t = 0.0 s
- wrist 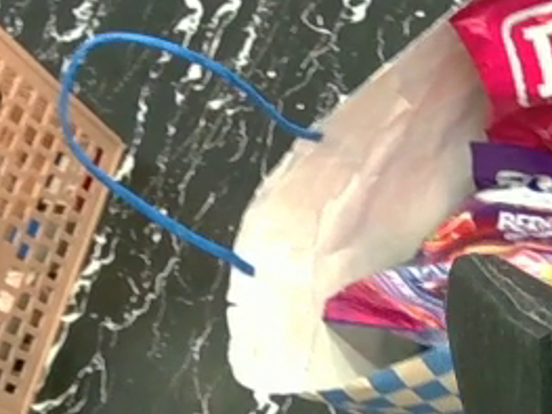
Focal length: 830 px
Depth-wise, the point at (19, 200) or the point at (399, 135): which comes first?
the point at (399, 135)
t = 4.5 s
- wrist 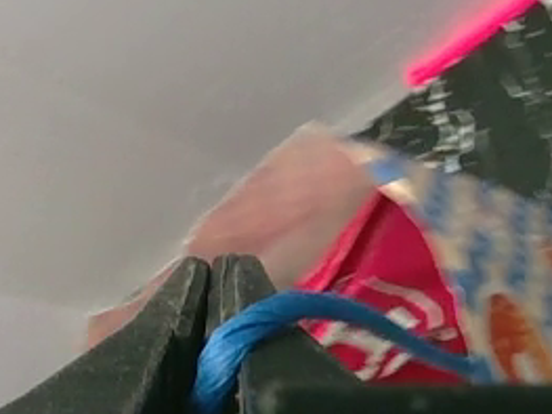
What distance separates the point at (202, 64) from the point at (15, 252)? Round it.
40 centimeters
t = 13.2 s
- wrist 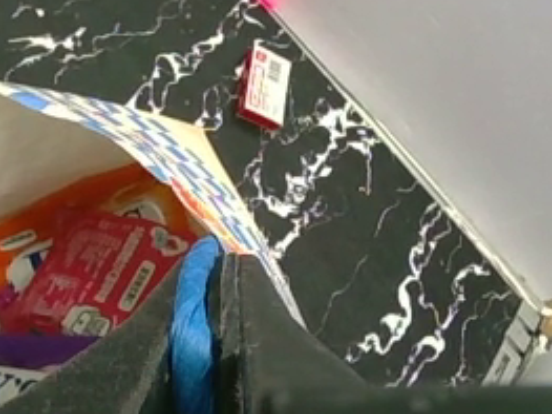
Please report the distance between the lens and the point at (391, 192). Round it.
75 centimeters
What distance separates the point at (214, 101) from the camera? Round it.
67 centimeters
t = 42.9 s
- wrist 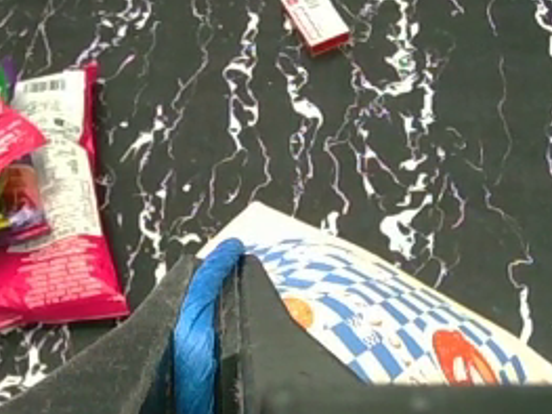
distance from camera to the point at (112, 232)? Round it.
65 centimeters
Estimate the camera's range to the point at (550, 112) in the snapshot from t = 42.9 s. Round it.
67 centimeters
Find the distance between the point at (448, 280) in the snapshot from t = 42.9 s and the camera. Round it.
60 centimeters
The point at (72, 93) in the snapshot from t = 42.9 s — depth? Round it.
68 centimeters
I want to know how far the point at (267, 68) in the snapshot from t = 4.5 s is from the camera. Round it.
68 centimeters
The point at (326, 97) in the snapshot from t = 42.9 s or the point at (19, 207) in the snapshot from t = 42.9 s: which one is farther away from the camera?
the point at (326, 97) in the snapshot from t = 42.9 s
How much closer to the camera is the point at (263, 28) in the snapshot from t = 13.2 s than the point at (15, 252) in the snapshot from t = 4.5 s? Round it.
21 centimeters
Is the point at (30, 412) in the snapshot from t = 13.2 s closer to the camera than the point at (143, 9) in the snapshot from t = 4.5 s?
yes
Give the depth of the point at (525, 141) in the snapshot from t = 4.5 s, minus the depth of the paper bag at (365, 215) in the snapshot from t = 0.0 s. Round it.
12 centimeters
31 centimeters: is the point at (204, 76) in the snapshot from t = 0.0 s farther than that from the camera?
yes
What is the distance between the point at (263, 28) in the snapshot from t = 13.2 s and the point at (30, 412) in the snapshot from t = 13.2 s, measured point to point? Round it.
68 centimeters
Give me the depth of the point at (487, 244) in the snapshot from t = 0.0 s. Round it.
43 centimeters
